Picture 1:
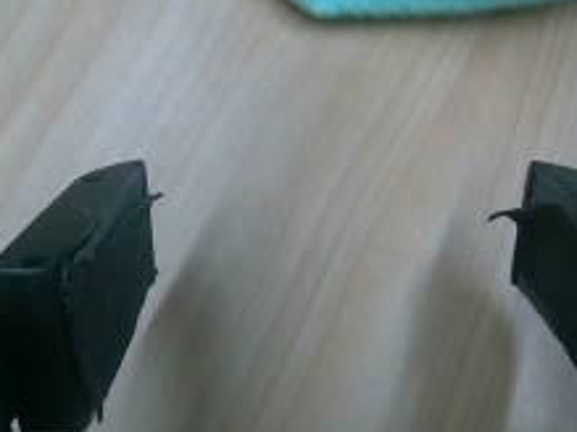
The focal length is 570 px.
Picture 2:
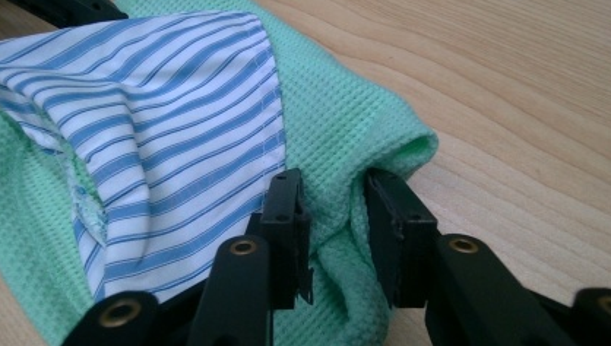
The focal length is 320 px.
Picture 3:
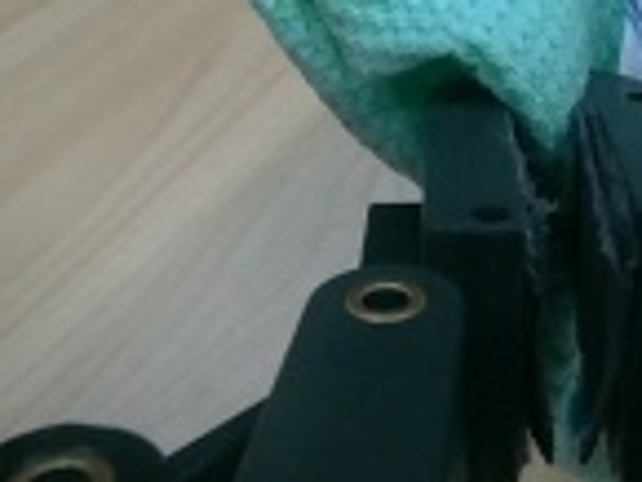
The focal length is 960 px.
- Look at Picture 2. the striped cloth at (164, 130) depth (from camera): 10.1cm.
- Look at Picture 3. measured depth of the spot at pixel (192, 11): 30.7cm.
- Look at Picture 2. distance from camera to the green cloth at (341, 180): 8.9cm.
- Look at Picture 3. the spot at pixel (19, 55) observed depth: 30.4cm.
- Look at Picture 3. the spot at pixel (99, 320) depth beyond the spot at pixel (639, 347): 17.2cm.
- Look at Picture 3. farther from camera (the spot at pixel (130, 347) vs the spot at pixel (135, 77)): The spot at pixel (135, 77).
